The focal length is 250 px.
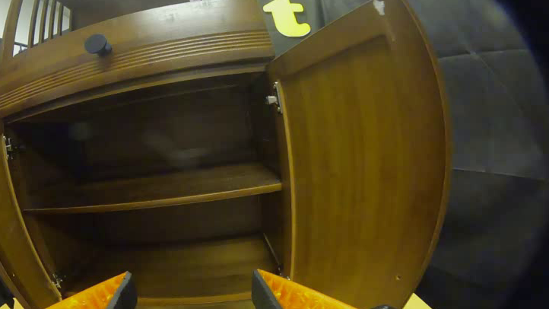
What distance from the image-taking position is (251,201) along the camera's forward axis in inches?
30.82

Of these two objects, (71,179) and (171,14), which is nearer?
(171,14)

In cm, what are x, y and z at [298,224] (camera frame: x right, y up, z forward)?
(4.4, -12.6, 38.1)

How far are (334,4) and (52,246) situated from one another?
1.524 meters

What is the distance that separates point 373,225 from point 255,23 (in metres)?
0.375

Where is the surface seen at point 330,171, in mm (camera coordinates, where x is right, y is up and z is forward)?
(67, -21, 281)

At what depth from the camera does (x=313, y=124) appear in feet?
0.979

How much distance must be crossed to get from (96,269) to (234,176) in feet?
1.632

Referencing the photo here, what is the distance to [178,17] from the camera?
1.085ft

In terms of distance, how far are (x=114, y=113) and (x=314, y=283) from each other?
0.749m

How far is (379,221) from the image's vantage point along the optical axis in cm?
20.4

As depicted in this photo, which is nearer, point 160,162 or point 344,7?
point 160,162

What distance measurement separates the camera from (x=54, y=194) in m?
0.408

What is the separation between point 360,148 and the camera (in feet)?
0.733

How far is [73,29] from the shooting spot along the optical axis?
559mm

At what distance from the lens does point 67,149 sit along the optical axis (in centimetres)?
52.5

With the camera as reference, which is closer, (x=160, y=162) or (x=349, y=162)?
(x=349, y=162)
